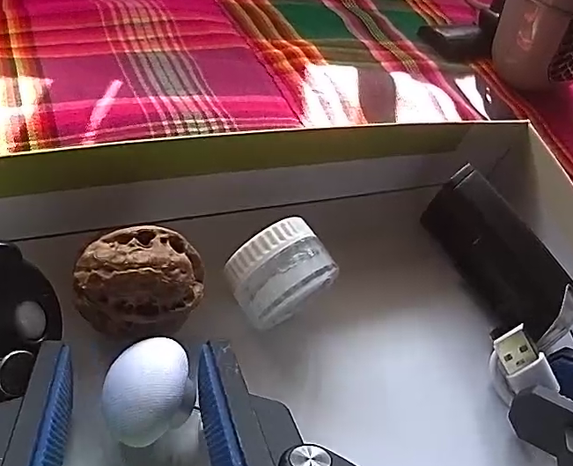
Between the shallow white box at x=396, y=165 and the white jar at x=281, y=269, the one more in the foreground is the white jar.
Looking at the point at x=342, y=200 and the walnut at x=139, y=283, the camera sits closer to the walnut at x=139, y=283.
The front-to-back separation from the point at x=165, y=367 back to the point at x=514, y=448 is 0.046 metres.
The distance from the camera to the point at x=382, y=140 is 0.173 metres.
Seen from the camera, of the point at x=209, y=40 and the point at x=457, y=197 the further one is the point at x=209, y=40.
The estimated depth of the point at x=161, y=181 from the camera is 0.145 metres.
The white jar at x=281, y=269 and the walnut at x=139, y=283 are 0.036 metres apart.
